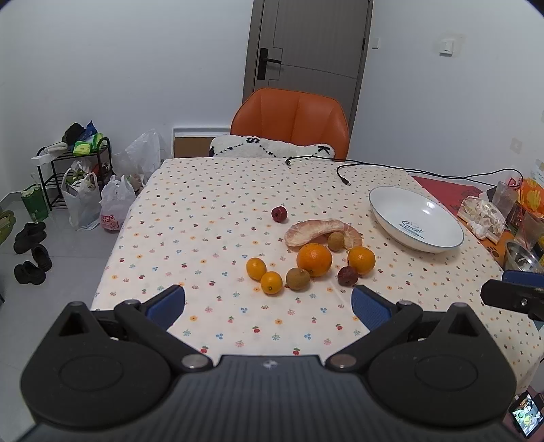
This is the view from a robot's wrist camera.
- From this vantage point, how far off is the peeled pomelo segment at (319, 231)? Answer in a sentence.
- The camera sees the peeled pomelo segment at (319, 231) at a depth of 35.1 centimeters.
- I want the one farther from the camera, the spot at (68, 151) or the flowered tablecloth at (211, 238). Answer in a sentence.
- For the spot at (68, 151) versus the flowered tablecloth at (211, 238), the deeper object is the spot at (68, 151).
- Distance from the spot at (162, 82) to the peeled pomelo segment at (319, 231)? Answer in a sentence.
- Between the peeled pomelo segment at (319, 231) and the spot at (162, 82), the distance is 163.8 centimeters.
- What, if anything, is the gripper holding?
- Nothing
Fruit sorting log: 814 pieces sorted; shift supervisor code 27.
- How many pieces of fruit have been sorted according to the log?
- 814 pieces
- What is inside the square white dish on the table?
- The white dish is round rather than square, and it appears to be empty.
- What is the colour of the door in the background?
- Grey
- Between the orange chair at (290, 122) and the spot at (66, 248), what's closest to the camera? Answer in a sentence.
- Measured from the camera, the closer of the orange chair at (290, 122) and the spot at (66, 248) is the orange chair at (290, 122).
